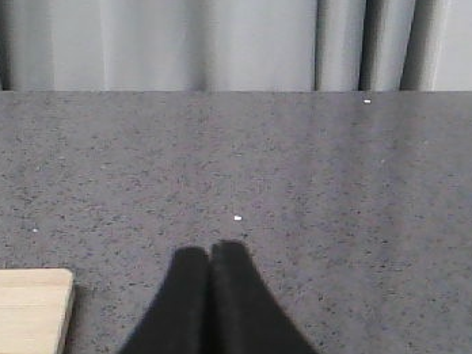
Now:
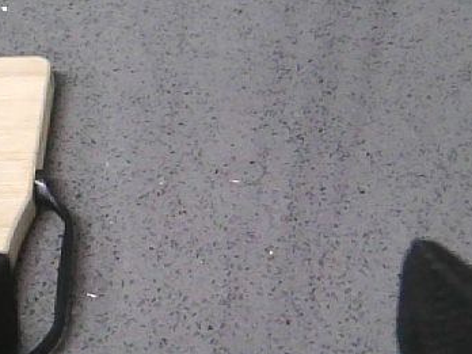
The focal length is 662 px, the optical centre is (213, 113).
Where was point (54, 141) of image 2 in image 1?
[71, 348]
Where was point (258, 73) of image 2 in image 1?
hidden
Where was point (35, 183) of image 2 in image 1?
out of view
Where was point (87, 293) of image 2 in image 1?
out of view
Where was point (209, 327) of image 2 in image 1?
out of view
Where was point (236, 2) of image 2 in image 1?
[242, 227]
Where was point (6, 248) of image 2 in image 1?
out of view
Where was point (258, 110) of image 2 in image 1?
hidden
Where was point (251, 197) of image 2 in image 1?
out of view
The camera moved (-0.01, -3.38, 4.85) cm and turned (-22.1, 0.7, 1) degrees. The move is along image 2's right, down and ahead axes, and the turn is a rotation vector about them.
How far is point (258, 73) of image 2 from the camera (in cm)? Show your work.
Same point in image 1: hidden, so can't triangulate
Depth by eye ≈ 40.8 cm
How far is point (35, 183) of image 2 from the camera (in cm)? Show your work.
Same point in image 1: out of view, so can't triangulate
Depth by eye ≈ 33.4 cm
